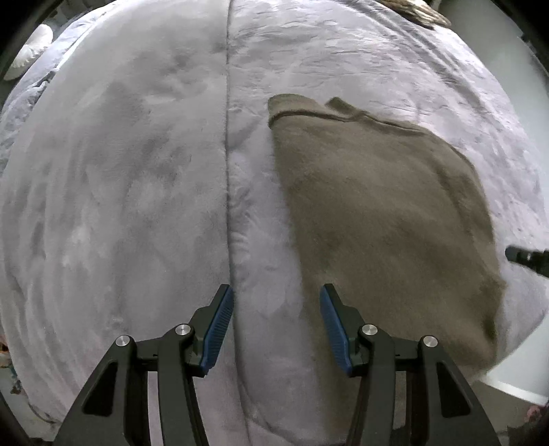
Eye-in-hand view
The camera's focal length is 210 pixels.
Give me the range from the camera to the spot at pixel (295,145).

16.3 centimetres

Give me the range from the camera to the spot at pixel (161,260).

15.4 centimetres

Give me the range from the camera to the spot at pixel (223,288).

11.1 centimetres

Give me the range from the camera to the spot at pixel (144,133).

16.3 centimetres

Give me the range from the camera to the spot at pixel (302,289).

16.5 centimetres

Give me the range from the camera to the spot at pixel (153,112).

16.7 centimetres

